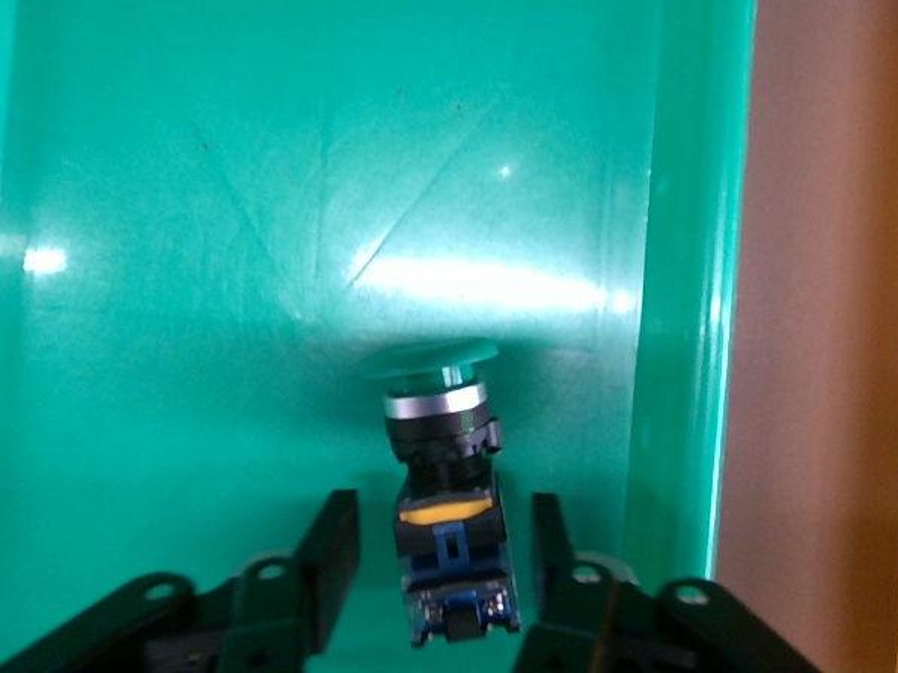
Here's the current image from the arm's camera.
What distance is the green tray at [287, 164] from the robot's fingertips?
a. 14 millimetres
b. 29 millimetres
c. 60 millimetres
d. 124 millimetres
Answer:
d
